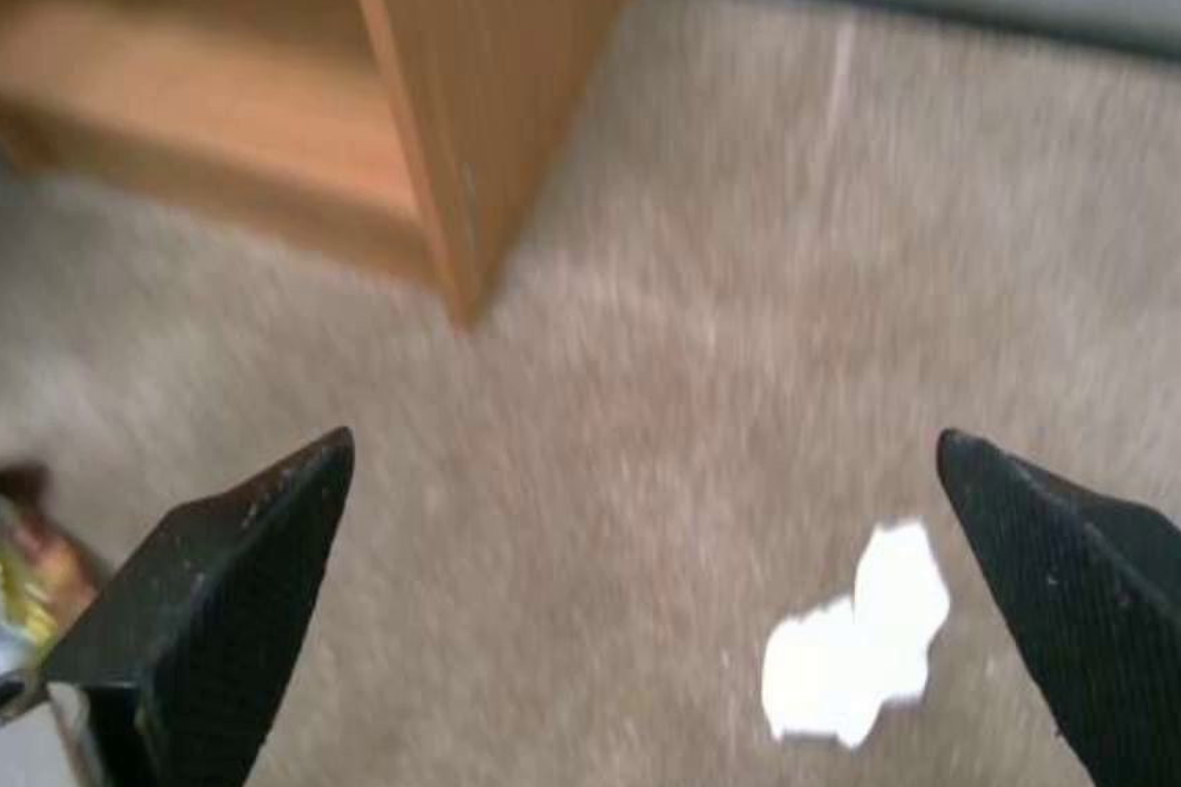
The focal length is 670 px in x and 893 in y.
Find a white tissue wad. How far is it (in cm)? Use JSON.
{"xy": [854, 639], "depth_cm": 32.4}
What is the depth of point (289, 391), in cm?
41.3
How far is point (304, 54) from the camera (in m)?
0.453
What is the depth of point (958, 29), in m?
0.529
